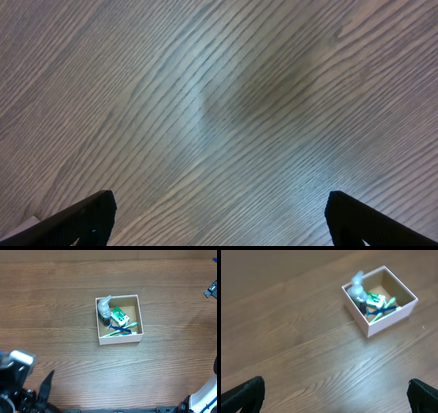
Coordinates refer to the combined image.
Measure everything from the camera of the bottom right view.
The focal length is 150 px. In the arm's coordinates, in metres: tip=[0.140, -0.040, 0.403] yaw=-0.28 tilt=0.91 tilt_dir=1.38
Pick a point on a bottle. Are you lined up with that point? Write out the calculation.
Bottle: at (356, 291)
Going straight down, the gripper lands at: (351, 399)
Error right in the picture ≈ 0.032 m
Error up in the picture ≈ 0.320 m
Picture right, in the arm's axes = (cos(yaw), sin(yaw)) = (cos(-0.28), sin(-0.28)) = (0.961, -0.276)
Picture up, in the arm's axes = (-sin(yaw), cos(yaw)) = (0.276, 0.961)
Move = error right × picture right + error up × picture up = 0.032 × (0.961, -0.276) + 0.320 × (0.276, 0.961) = (0.119, 0.299) m
New position = tip + move = (0.140, -0.040) + (0.119, 0.299) = (0.259, 0.259) m
Length of the move = √(0.119² + 0.299²) = 0.322 m
Lined up (within 0.02 m)? 0.322 ≥ 0.02, so no
